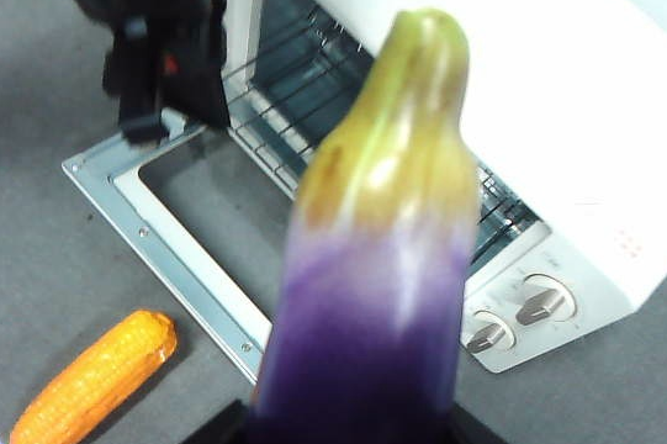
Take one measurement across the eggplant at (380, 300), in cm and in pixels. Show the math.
True size ~ 3.4 cm
Edge pixels: (280, 288), (460, 310)
Size in pixels = sqrt((460 - 280)**2 + (310 - 288)**2) = 181 px
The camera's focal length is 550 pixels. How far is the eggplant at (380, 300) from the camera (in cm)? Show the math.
Depth = focal length * true size / size in pixels = 550 * 3.4 / 181 = 10.3 cm
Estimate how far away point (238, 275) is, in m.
0.48
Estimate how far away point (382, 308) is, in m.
0.09
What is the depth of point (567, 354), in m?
0.52
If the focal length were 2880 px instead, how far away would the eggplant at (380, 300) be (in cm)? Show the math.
Depth = focal length * true size / size in pixels = 2880 * 3.4 / 181 = 54.1 cm
